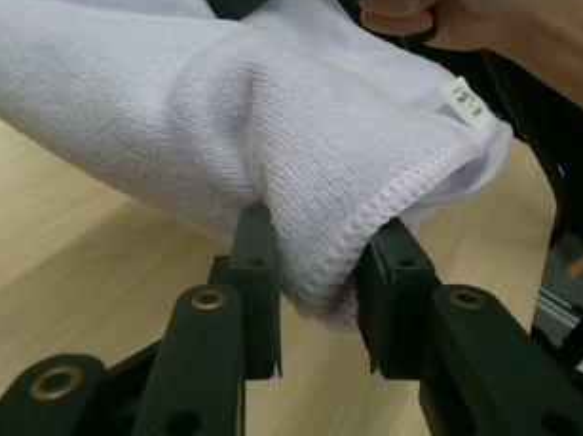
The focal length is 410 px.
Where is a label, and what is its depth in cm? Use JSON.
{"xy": [460, 99], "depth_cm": 15.0}
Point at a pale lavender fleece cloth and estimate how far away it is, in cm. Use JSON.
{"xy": [217, 114], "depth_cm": 10.8}
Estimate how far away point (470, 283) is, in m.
0.31
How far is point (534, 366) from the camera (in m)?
0.06
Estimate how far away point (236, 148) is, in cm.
10.9
